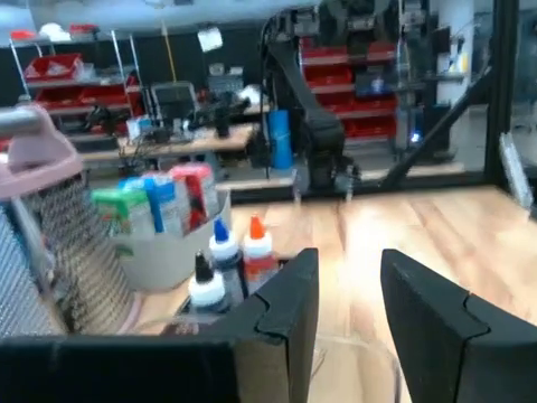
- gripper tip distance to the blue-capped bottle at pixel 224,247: 28 centimeters
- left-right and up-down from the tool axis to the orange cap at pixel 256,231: 7 centimeters to the left, 9 centimeters down
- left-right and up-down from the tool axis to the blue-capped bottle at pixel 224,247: 11 centimeters to the left, 11 centimeters down
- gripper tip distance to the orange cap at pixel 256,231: 26 centimeters
